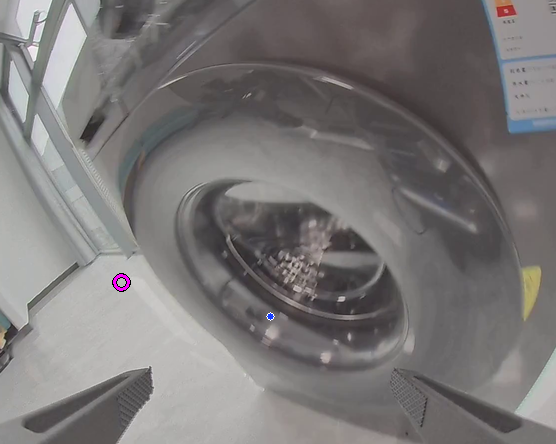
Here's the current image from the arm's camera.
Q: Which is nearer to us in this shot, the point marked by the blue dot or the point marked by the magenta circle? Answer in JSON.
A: {"result": "point marked by the blue dot"}
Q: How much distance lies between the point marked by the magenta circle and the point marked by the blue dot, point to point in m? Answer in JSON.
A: {"result_m": 2.014}
